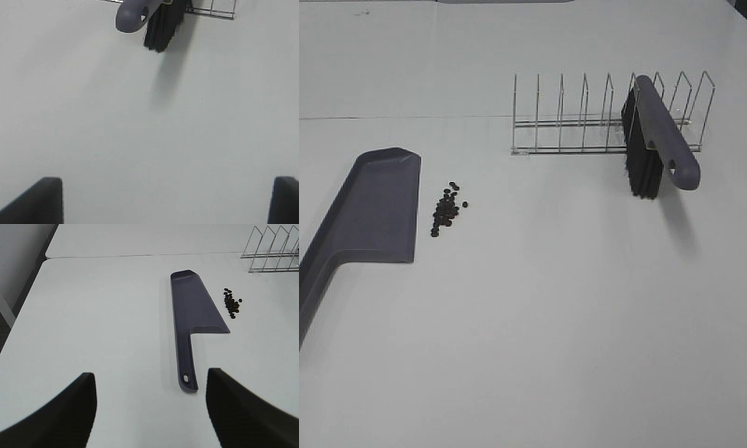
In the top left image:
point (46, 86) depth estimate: 511 mm
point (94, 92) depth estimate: 507 mm
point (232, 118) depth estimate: 484 mm
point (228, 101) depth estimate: 505 mm
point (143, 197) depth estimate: 409 mm
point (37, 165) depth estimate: 431 mm
